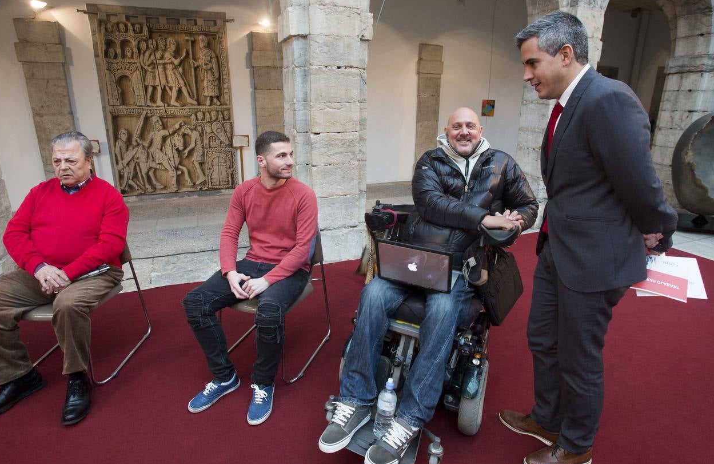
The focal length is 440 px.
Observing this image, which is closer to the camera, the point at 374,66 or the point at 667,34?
the point at 374,66

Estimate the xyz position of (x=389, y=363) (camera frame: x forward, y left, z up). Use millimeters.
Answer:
(2114, -153, -635)

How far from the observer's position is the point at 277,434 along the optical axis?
2.14 m

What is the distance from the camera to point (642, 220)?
1.60 m

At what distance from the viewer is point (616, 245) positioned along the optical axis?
1.63 metres

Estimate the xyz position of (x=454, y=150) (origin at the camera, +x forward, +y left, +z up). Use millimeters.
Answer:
(2376, -520, 435)

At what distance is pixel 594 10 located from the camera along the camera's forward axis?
4925 mm

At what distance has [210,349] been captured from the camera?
2321 mm

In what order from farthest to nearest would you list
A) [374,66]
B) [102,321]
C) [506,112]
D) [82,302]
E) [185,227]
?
[506,112] → [374,66] → [185,227] → [102,321] → [82,302]

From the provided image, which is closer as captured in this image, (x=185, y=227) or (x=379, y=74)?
(x=185, y=227)

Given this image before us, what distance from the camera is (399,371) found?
2.09m

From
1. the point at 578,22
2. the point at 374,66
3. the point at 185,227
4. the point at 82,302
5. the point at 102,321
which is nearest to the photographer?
the point at 578,22

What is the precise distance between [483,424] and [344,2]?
11.4 feet

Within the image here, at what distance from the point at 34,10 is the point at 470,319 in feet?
21.2

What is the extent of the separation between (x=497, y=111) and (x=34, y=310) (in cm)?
865

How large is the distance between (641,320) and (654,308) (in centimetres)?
31

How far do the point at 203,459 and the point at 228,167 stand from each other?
218 inches

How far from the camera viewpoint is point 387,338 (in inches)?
89.1

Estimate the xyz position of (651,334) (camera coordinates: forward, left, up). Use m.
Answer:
(3.15, -2.07, -0.73)

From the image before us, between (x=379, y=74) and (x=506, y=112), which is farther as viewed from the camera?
(x=506, y=112)

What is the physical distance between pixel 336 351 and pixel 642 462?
1686mm

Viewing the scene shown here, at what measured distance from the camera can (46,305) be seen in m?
2.34

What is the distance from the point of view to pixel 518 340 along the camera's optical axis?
304 centimetres
